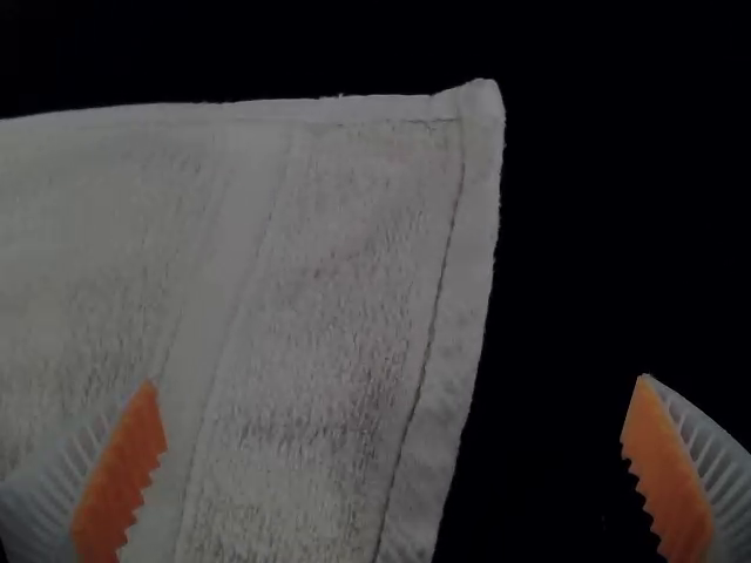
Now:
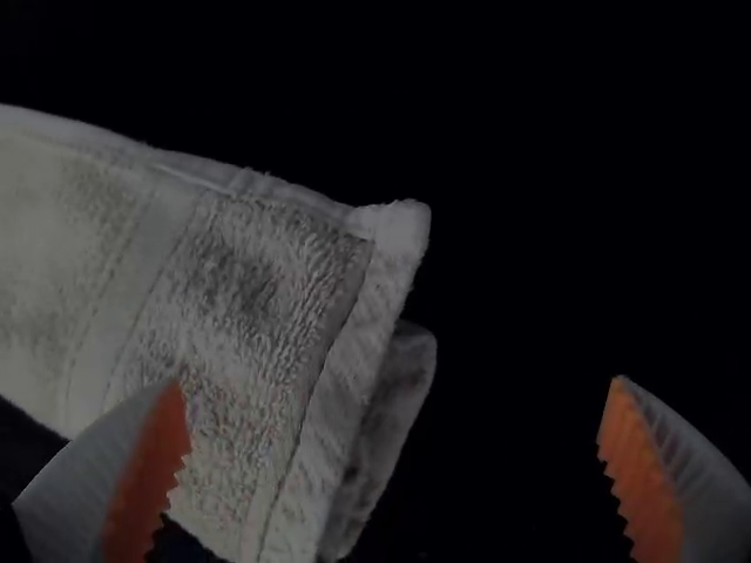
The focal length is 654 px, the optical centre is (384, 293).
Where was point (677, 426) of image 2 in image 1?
on the gripper
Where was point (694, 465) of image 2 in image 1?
on the gripper
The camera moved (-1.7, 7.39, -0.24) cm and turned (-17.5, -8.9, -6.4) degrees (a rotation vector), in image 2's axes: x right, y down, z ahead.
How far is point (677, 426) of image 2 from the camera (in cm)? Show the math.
Same point in image 1: it moves with the camera, so can't triangulate
Depth by eye ≈ 11.1 cm
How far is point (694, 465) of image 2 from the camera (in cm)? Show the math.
Same point in image 1: it moves with the camera, so can't triangulate
Depth by eye ≈ 10.2 cm
